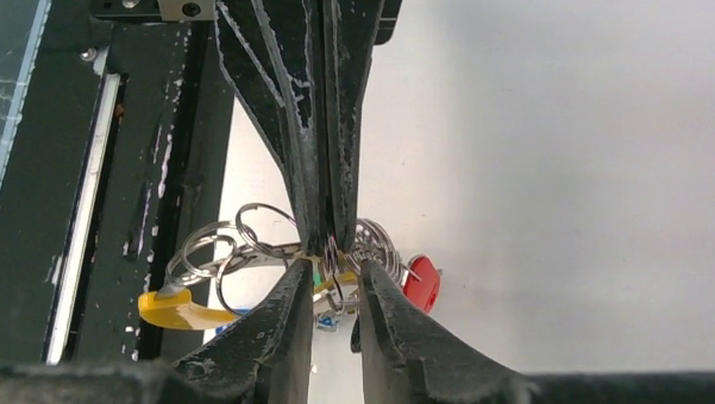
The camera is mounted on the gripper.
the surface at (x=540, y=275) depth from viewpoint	31.7 cm
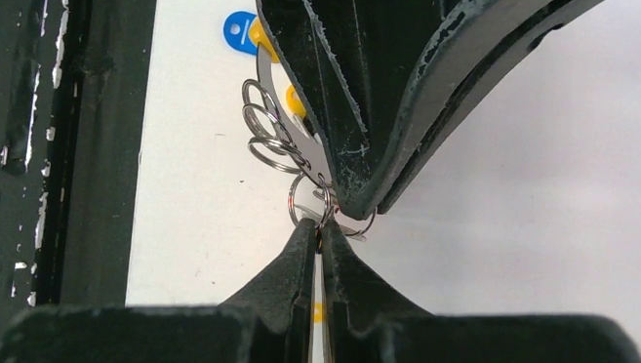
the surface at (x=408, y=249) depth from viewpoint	26.5 cm
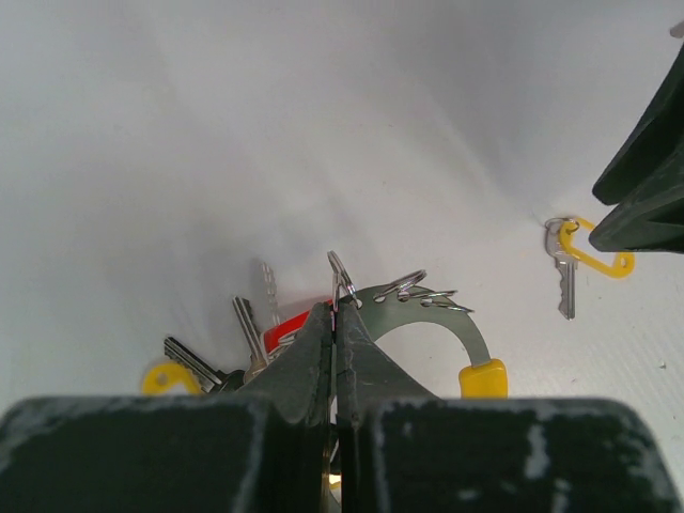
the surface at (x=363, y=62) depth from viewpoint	25.7 cm
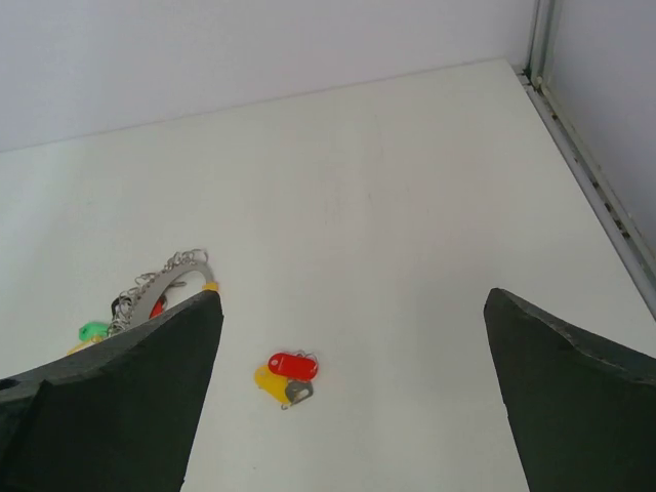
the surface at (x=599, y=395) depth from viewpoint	7.7 cm
